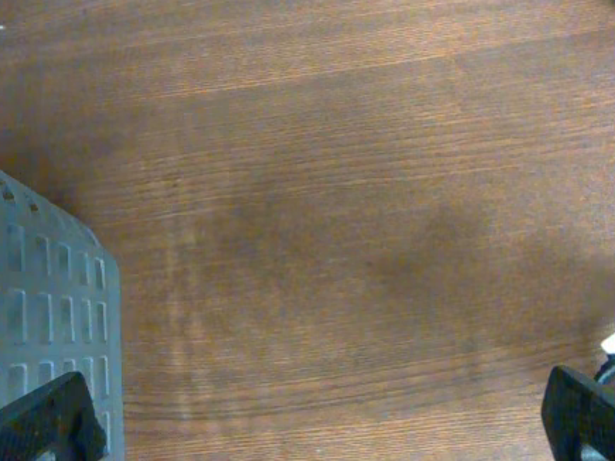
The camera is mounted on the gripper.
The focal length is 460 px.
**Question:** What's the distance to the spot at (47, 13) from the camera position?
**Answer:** Around 45.9 centimetres.

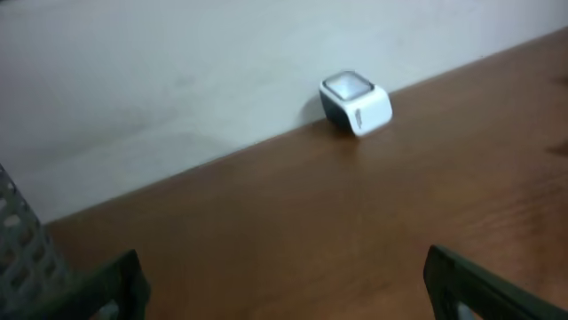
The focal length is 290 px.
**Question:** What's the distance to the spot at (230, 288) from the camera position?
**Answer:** Around 32.1 centimetres.

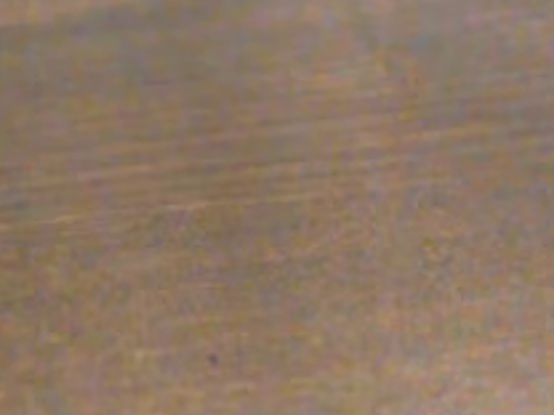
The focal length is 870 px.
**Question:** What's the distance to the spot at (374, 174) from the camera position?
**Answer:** Around 38.5 centimetres.

